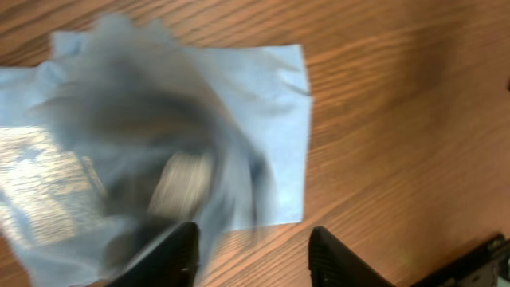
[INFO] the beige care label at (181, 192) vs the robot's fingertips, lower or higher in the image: higher
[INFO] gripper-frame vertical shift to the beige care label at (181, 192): down by 7.2 cm
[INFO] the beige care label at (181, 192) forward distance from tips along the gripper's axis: 12.2 cm
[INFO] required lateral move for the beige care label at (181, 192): left
